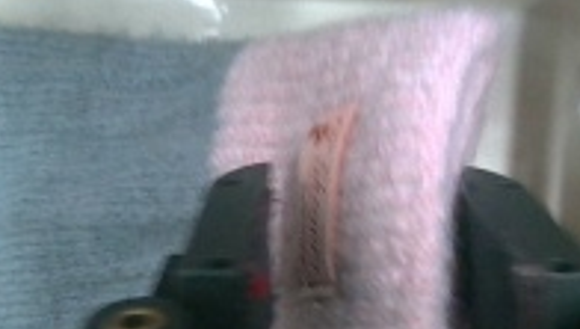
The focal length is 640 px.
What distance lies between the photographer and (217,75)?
16.2cm

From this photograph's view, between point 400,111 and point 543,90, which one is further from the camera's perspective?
point 543,90

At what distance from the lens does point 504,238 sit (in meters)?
0.08

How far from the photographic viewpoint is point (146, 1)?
17.5 centimetres

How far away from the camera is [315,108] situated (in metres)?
0.10

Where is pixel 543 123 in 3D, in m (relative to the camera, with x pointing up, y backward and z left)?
(0.010, -0.153, -0.060)

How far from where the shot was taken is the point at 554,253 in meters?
0.07

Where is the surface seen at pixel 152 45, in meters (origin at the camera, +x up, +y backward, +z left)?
(0.031, -0.170, 0.036)

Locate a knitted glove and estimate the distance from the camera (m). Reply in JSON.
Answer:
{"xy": [31, 211], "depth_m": 0.158}

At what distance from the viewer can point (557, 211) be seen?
14.8 centimetres

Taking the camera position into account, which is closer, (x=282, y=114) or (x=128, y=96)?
(x=282, y=114)

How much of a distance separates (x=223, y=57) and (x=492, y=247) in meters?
0.10

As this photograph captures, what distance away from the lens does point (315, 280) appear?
0.303ft

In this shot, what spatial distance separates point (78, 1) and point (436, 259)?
0.439 feet

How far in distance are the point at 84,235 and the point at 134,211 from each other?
0.047ft

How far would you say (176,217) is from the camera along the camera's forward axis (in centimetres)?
14.8

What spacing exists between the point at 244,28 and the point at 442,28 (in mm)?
81

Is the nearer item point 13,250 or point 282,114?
point 282,114
